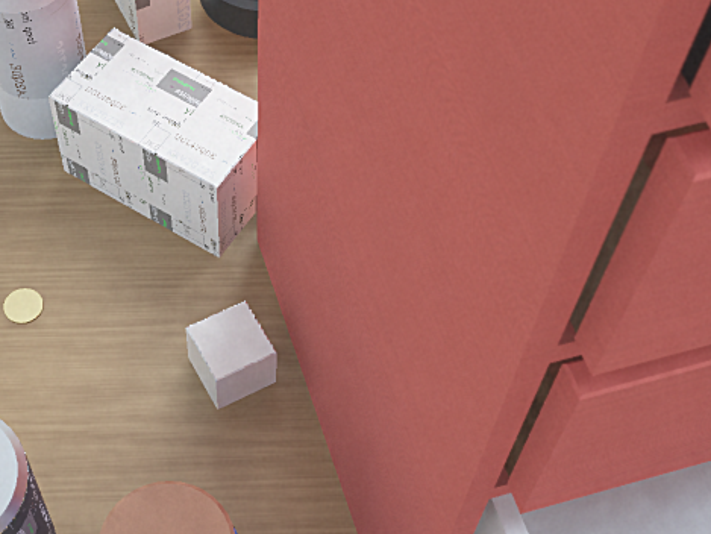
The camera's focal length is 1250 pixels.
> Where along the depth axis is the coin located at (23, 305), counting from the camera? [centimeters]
I'd say 71.8 centimeters.
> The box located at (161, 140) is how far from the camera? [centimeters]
Approximately 69.9 centimeters.
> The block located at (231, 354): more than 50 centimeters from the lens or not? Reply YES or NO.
YES
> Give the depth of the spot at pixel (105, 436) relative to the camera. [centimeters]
It's 68.2 centimeters away.
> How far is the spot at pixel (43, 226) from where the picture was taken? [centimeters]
Close to 75.0 centimeters.
